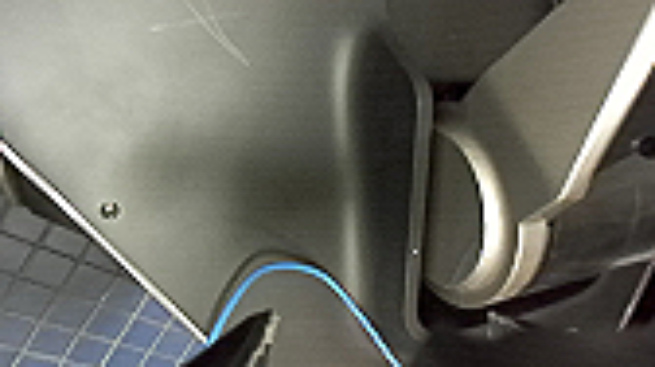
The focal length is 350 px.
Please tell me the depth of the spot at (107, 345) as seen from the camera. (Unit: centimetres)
52.0 centimetres
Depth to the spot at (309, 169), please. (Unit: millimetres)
225 millimetres
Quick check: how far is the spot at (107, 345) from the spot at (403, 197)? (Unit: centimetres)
53.0 centimetres
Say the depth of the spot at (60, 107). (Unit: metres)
0.178 metres
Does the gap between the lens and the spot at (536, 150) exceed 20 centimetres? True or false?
false
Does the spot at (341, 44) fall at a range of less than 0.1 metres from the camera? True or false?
false
